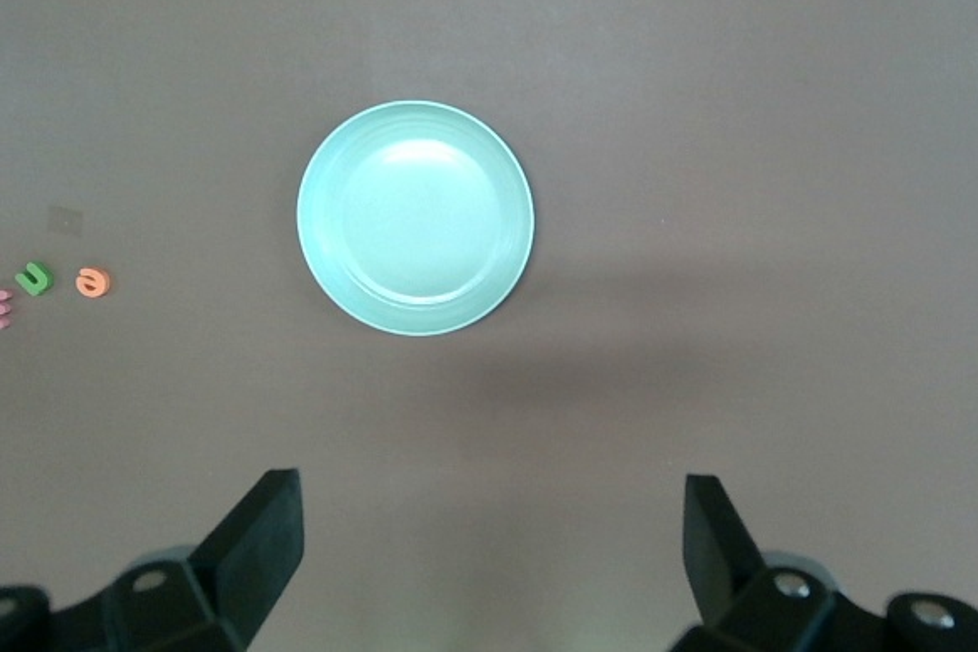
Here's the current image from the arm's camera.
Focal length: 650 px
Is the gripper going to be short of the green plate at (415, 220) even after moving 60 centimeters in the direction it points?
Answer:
no
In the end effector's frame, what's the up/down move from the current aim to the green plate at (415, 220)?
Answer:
3.9 centimeters up
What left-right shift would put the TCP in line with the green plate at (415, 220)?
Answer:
9.5 centimeters left
